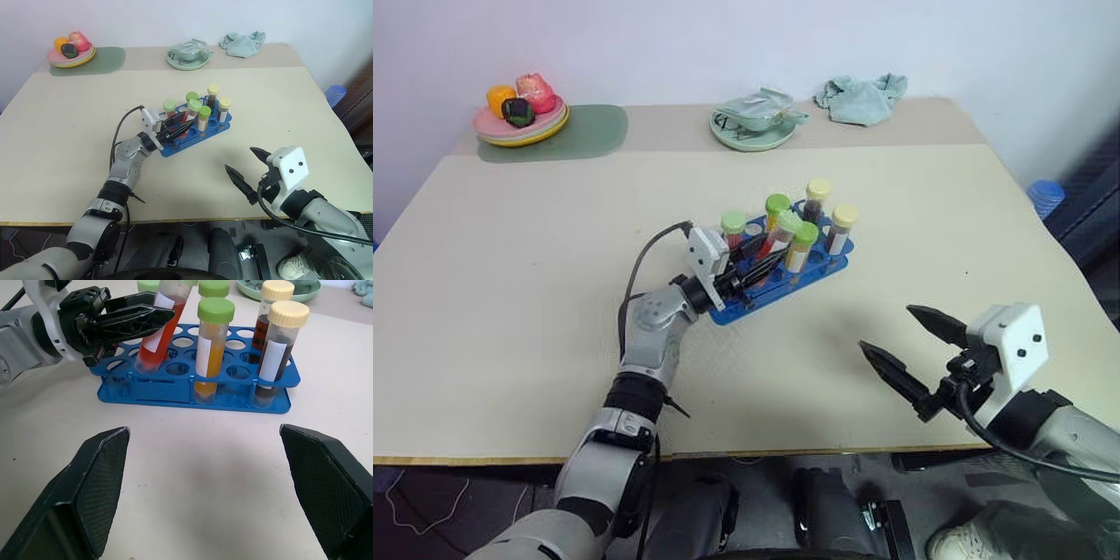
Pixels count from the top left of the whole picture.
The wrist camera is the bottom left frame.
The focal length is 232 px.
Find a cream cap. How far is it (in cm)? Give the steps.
Position in the image: (288, 314)
Edge pixels: (269, 311), (308, 317)
Apparent size = sqrt((308 - 269)**2 + (317 - 311)**2) = 39 px
Real size ~ 3.4 cm
Distance from the camera = focal length * real size / apparent size = 232 * 3.4 / 39 = 20.2 cm
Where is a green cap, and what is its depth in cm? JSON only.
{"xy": [215, 311], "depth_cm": 19.9}
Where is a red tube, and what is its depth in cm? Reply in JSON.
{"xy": [159, 331], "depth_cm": 22.3}
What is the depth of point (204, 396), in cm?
26.7
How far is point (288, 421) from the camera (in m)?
0.269
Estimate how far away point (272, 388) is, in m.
0.255
